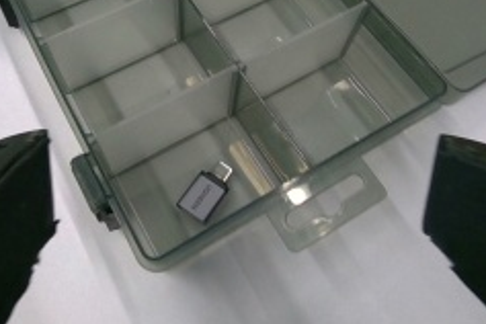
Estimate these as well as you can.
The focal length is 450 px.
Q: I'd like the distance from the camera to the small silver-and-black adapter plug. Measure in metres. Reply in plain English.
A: The small silver-and-black adapter plug lies at roughly 0.185 m from the camera.
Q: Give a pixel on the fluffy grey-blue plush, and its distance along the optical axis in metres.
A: This image doesn't seem to have a fluffy grey-blue plush in it.
